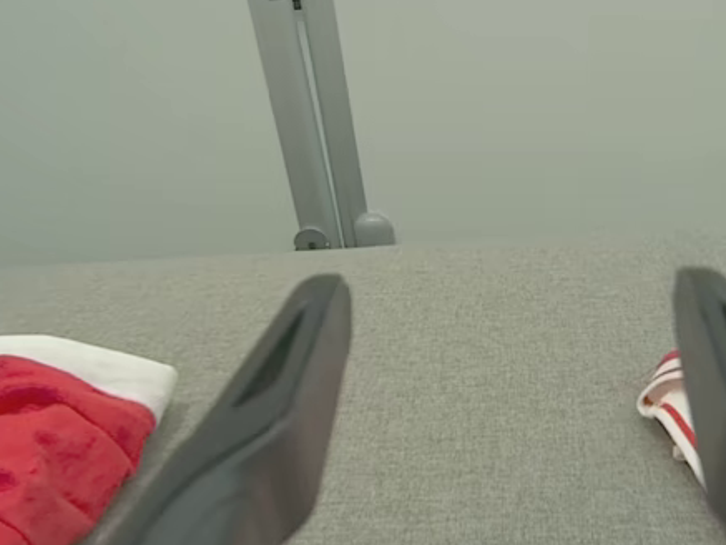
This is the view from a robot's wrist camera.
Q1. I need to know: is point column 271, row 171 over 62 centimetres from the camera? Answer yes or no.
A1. yes

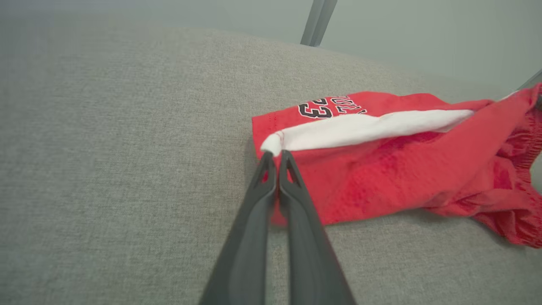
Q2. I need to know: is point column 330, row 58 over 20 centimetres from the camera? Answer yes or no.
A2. yes

